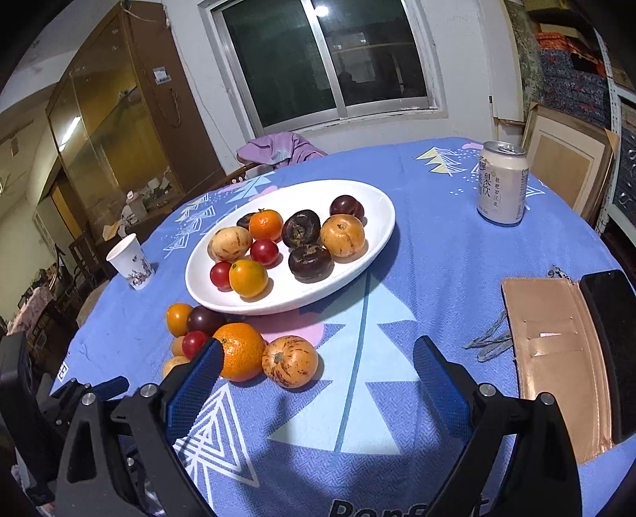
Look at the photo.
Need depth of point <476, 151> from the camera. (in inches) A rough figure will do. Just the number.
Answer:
15
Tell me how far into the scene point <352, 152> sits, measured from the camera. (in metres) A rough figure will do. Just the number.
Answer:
0.53
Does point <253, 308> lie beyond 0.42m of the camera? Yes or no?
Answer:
No.
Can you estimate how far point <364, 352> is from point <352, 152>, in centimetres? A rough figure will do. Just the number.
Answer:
49
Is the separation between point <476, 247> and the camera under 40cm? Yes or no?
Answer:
Yes.
